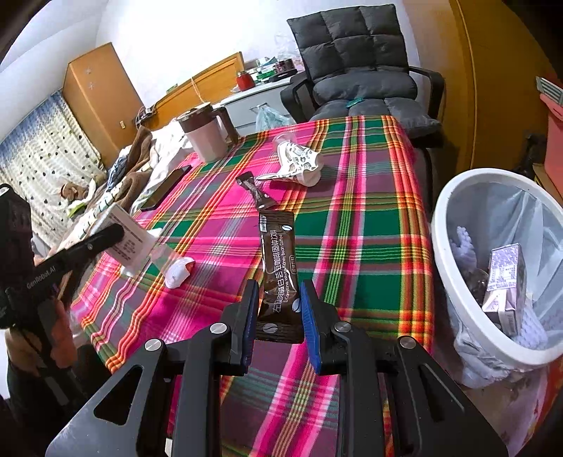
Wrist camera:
I want to know how far pixel column 191, row 106 is from the camera. Reply in plain English.
I'd estimate 143.4 centimeters.

distance from camera to pixel column 393, row 329? Reply in plain English.
Around 12.5 centimeters.

How far does pixel column 303, row 131 sit from pixel column 349, row 196? Reply in plain English.
Straight line: 25.3 centimeters.

